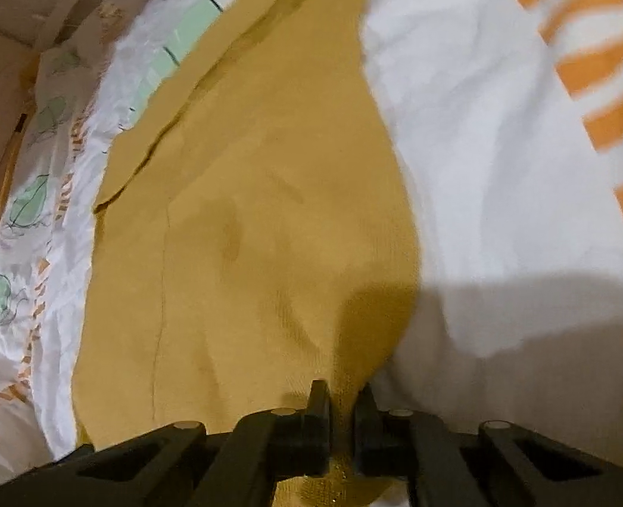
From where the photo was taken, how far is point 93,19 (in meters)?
1.116

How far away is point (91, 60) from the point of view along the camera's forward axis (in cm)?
106.8

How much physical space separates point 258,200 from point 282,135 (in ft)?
0.126

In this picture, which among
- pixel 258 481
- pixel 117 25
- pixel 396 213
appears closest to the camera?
pixel 258 481

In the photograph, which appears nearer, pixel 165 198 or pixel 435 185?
pixel 435 185

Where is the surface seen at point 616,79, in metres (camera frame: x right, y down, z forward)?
(0.098, -0.060, 0.113)

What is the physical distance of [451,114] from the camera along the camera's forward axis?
0.161 m

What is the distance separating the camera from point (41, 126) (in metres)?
0.989

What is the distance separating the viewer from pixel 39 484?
0.057m

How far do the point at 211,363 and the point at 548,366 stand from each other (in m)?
0.163

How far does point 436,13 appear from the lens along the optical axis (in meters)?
0.192

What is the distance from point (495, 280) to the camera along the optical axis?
128mm

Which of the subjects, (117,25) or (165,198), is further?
(117,25)

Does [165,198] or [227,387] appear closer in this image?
[227,387]

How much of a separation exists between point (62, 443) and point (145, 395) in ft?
0.811

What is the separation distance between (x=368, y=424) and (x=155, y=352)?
8.29 inches

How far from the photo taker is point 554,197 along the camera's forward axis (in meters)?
0.121

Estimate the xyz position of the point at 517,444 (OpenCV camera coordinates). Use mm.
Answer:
(40, 37, 75)

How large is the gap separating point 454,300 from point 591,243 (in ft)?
0.156

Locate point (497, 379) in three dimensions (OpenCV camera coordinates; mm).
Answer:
(53, 36, 117)

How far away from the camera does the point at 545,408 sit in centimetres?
10.2

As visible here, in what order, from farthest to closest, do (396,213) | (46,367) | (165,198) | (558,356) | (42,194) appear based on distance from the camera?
1. (42,194)
2. (46,367)
3. (165,198)
4. (396,213)
5. (558,356)

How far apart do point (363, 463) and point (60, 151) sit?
1069mm
